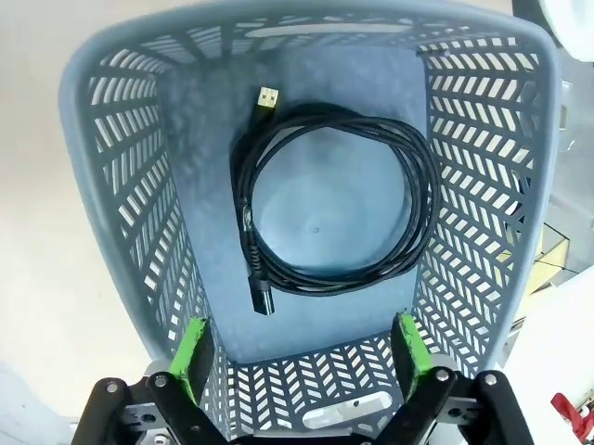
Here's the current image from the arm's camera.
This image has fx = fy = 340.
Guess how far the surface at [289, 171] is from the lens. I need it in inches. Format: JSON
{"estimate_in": 9.7}
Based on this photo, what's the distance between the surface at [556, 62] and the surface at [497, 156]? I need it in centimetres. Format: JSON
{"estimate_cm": 7.6}
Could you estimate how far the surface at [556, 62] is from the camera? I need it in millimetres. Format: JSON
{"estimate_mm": 117}
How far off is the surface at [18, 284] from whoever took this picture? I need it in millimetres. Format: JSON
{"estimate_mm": 233}
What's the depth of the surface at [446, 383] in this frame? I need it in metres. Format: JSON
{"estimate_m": 0.086}
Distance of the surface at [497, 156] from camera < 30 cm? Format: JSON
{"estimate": true}
